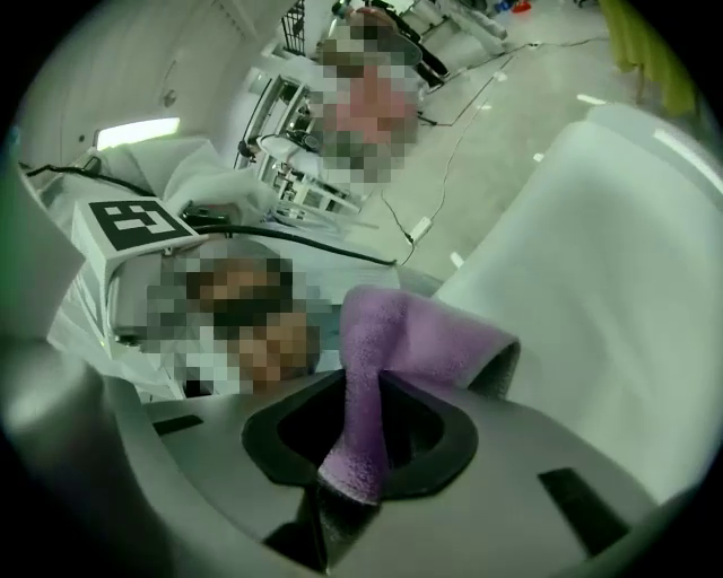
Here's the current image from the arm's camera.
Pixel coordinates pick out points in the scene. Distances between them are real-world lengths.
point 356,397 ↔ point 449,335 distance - 0.069 m
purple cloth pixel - 391,339
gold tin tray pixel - gold tin tray not found
